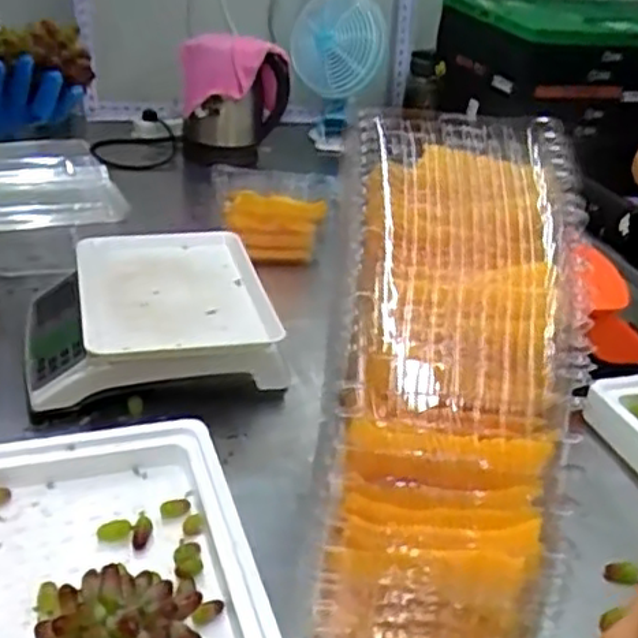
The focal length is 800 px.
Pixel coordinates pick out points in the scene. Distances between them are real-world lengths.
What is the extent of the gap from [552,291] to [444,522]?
181mm

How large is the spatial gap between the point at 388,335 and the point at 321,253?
671 mm

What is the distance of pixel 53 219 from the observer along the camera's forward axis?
127.6 centimetres

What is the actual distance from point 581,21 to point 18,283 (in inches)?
47.63

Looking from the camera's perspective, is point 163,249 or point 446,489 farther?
point 163,249

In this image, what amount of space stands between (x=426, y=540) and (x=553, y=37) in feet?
4.247

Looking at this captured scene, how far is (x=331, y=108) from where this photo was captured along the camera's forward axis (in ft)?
5.498

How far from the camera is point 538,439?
0.539m

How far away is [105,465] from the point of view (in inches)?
29.98

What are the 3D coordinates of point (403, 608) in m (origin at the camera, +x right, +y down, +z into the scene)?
(0.057, 0.196, 0.537)

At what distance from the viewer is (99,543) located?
691 millimetres

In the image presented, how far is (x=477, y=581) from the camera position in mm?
537

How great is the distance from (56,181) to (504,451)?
42.95 inches

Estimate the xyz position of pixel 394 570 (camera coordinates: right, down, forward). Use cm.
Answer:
(5.1, 16.9, 53.4)

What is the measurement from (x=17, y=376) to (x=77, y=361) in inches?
4.67

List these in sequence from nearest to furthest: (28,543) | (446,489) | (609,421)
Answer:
1. (446,489)
2. (28,543)
3. (609,421)

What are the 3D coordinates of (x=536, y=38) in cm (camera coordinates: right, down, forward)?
(41.4, -53.4, 151.2)

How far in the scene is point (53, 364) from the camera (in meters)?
0.873

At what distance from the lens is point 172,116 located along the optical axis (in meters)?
1.599

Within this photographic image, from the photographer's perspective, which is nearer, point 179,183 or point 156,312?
point 156,312

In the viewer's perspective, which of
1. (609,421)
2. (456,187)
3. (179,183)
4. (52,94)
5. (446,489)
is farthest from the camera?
(179,183)

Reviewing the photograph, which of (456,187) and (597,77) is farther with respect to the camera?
(597,77)

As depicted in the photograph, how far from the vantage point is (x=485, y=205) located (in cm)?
59.7
